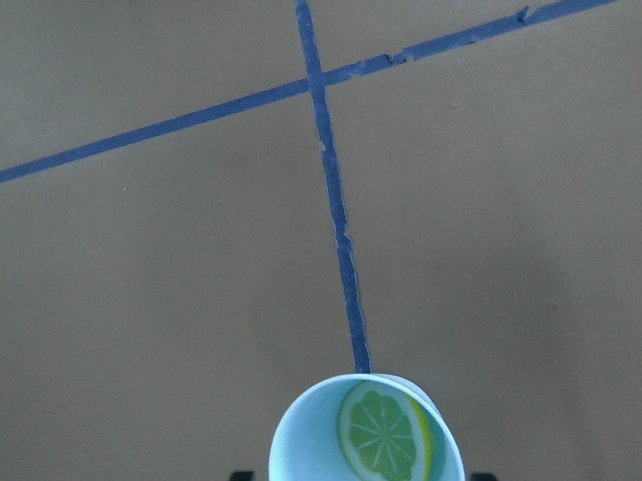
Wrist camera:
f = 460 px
The camera sees pixel (579,382) at a depth of 9.4 inches.
Looking at pixel (242,417) and pixel (21,86), the camera sits closer to pixel (242,417).
Comparing pixel (469,130) and pixel (25,163), the smaller distance from the camera belongs to pixel (469,130).
The estimated depth of pixel (185,346) from the camera is 11.9 inches.
The distance between the camera and pixel (404,294) comes out to 10.6 inches.
